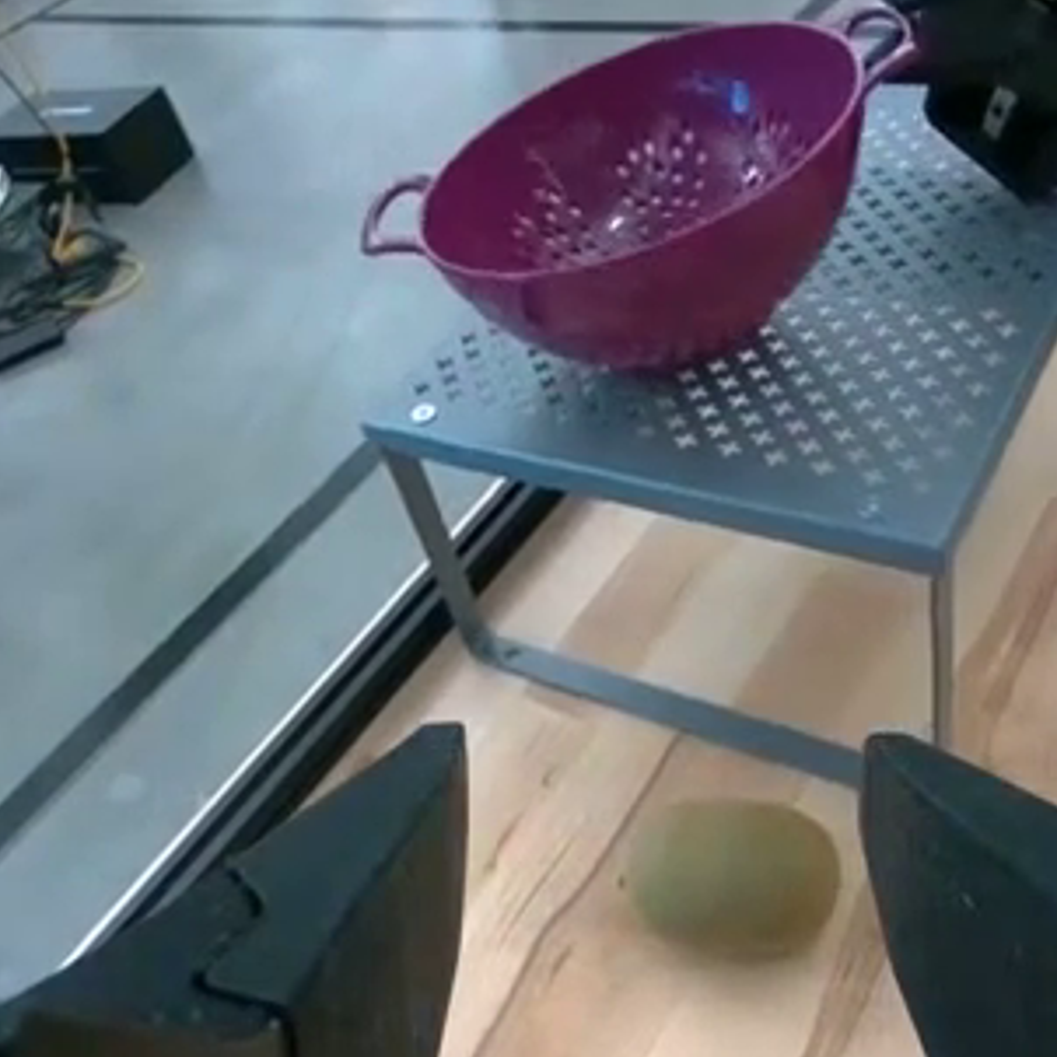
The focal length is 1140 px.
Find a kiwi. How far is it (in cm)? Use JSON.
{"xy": [736, 862], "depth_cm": 36.4}
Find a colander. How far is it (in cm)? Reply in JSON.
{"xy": [635, 211], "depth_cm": 41.1}
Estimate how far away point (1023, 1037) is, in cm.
7.7
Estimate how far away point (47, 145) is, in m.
3.06
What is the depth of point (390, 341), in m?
2.38
